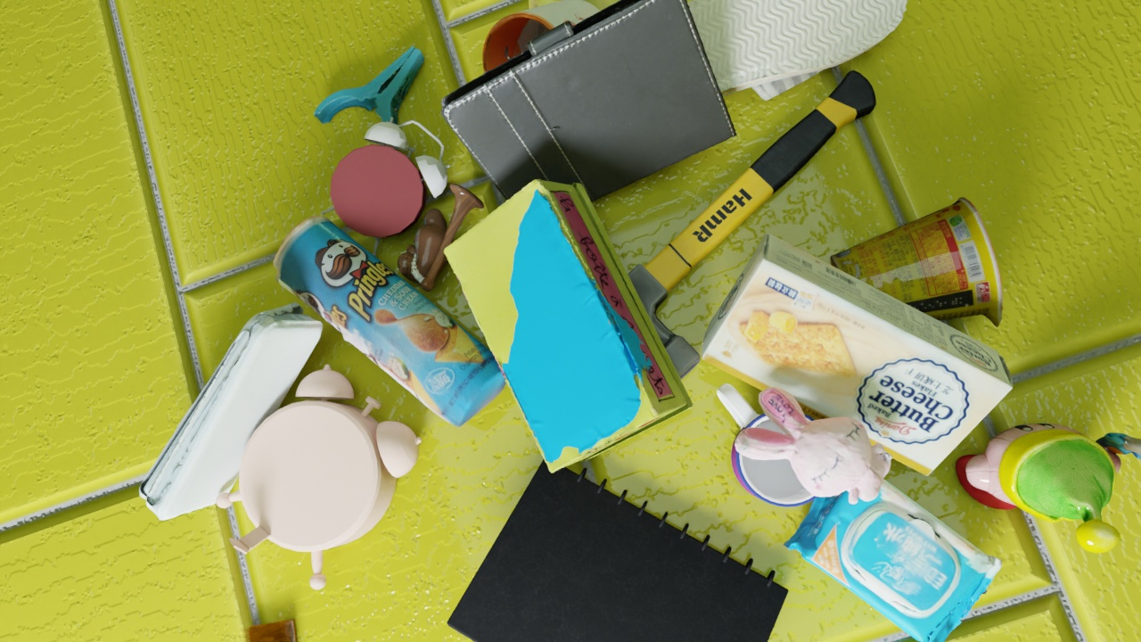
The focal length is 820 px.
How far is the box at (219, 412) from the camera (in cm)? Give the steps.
Edges: (298, 305), (162, 520)
Physical size ≈ 22.4 cm
Apparent size = √((298 - 162)² + (520 - 305)²) = 254 px
Distance from the camera = focal length · physical size / apparent size = 820 · 22.4 / 254 = 72.3 cm
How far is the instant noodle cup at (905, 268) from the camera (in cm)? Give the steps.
Edges: (829, 261), (996, 261)
Physical size ≈ 13.7 cm
Apparent size = 996 - 829 = 167 px
Distance from the camera = focal length · physical size / apparent size = 820 · 13.7 / 167 = 67.3 cm
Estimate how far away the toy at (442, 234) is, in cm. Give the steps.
Edges: (467, 188), (409, 280)
Physical size ≈ 10.0 cm
Apparent size = √((467 - 409)² + (280 - 188)²) = 109 px
Distance from the camera = focal length · physical size / apparent size = 820 · 10.0 / 109 = 75.2 cm
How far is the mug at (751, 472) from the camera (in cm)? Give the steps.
Edges: (724, 383), (783, 507)
Physical size ≈ 11.2 cm
Apparent size = √((783 - 724)² + (507 - 383)²) = 137 px
Distance from the camera = focal length · physical size / apparent size = 820 · 11.2 / 137 = 67.0 cm
